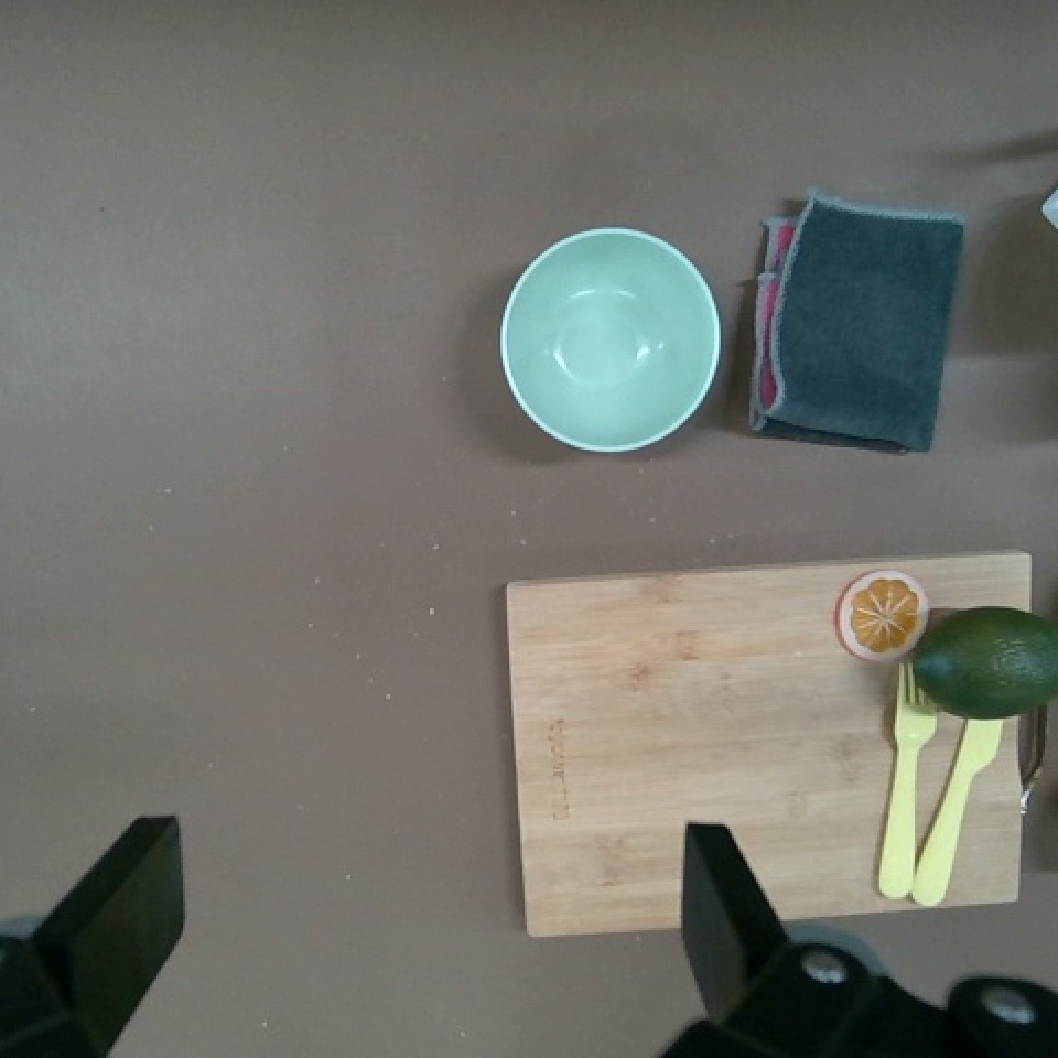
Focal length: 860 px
- To spot the wooden cutting board seen at (699, 695) near the end of an edge-to-edge sweep of the photo, should the sweep begin at the left or right edge?
1. right
2. left
- 2
- If this photo were cropped to just its right half, would most of the wooden cutting board seen at (699, 695) survive the crop?
1. no
2. yes
- 2
